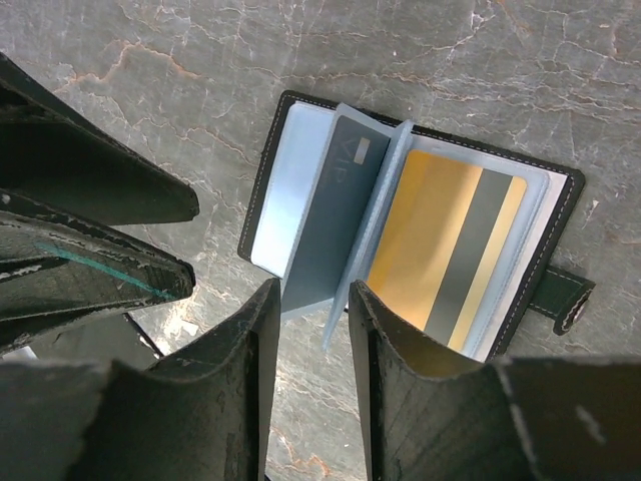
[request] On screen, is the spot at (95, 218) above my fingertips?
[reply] Yes.
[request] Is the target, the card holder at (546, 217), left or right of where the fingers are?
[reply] Right.
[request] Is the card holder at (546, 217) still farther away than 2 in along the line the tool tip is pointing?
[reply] No.
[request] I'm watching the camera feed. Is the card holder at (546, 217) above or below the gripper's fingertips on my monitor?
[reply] Above.
